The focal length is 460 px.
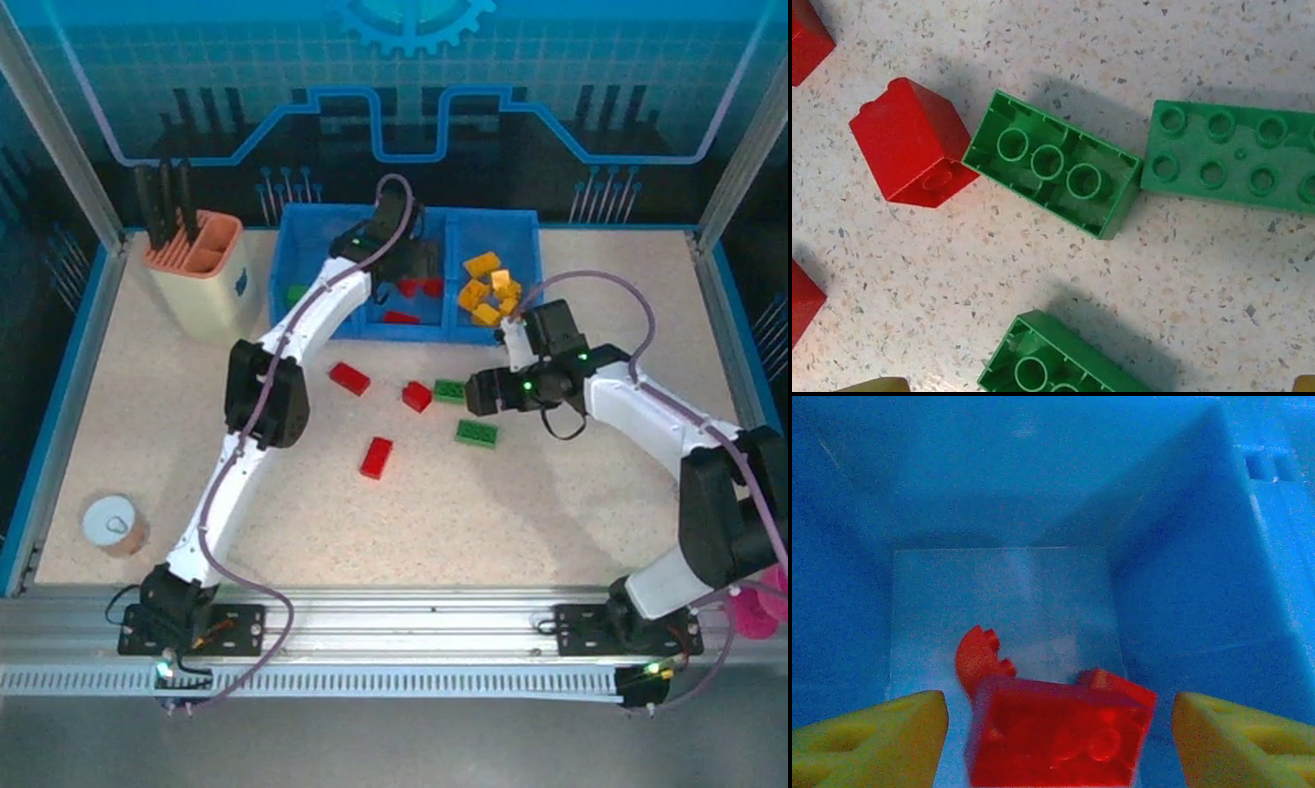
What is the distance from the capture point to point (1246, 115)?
147mm

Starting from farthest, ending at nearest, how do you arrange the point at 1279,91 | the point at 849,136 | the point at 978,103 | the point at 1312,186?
the point at 849,136, the point at 978,103, the point at 1279,91, the point at 1312,186

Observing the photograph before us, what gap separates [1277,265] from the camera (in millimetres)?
155

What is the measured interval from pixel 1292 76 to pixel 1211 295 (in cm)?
8.5

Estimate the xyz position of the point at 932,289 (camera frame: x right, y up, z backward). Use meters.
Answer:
(-0.054, -0.042, -0.208)

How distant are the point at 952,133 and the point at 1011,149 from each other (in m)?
0.027

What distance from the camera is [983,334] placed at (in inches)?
7.70

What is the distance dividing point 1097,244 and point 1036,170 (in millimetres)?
39

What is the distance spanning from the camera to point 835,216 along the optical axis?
9.15 inches

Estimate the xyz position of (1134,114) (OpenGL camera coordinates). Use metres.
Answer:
(0.032, 0.032, -0.182)

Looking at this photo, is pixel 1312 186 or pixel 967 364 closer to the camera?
pixel 1312 186

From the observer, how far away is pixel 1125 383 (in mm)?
159

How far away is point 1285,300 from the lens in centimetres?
15.3

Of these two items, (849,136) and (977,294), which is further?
(849,136)

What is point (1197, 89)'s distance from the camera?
0.569 feet

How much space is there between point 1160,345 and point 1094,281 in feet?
0.117

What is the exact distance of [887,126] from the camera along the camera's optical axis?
186 mm

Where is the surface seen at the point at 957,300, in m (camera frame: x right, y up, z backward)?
(-0.042, -0.046, -0.202)

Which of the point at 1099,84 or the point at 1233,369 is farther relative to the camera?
the point at 1099,84

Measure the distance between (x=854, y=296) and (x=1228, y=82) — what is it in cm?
19.1

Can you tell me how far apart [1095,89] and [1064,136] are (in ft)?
0.098

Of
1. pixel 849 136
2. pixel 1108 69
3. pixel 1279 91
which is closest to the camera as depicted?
pixel 1279 91

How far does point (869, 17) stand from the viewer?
0.779ft
